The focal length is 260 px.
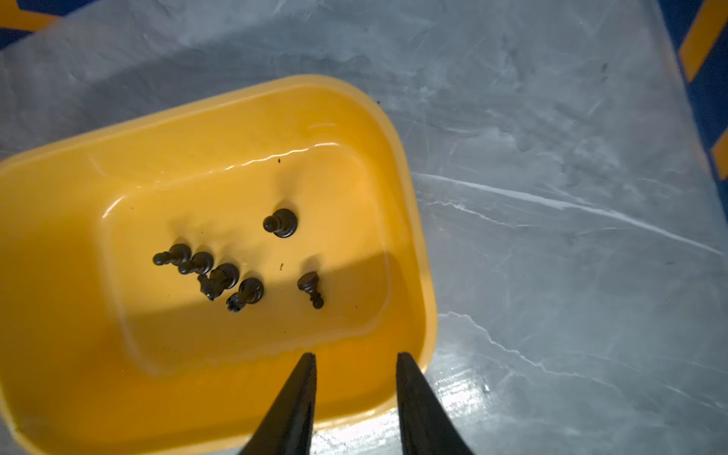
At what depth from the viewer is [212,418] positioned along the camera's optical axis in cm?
14.8

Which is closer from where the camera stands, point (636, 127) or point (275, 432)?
point (275, 432)

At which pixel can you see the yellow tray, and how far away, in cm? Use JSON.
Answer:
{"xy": [410, 205], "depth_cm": 12.2}

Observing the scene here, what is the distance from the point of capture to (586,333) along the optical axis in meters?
0.18

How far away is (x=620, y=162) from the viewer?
0.18m

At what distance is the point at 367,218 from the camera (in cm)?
18.2

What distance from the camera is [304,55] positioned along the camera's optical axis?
0.615 feet

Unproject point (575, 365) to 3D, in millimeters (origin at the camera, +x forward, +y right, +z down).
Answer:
(185, 160, 99)

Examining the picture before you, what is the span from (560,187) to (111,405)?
1.095ft

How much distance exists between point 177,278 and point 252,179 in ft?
0.30

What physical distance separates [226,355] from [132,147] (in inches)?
5.75

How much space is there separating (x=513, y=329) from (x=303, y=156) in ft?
0.64

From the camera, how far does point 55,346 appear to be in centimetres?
16.1

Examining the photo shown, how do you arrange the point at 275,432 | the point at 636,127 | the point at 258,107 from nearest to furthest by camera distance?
the point at 275,432 → the point at 258,107 → the point at 636,127

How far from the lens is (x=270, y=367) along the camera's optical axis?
18.1 cm

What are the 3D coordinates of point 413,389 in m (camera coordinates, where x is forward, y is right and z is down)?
(0.074, 0.017, 0.046)

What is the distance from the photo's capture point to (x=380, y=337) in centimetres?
17.5

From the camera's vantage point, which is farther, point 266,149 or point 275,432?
point 266,149
